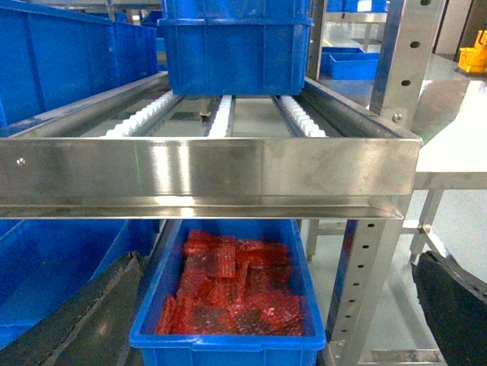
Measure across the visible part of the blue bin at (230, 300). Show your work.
True size ≈ 34.1 cm
Opposite edges: (144, 300), (315, 300)
Size in the image = 315 - 144 = 171 px
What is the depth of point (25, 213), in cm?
39.7
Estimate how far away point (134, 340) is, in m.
0.594
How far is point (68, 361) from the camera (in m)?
0.065
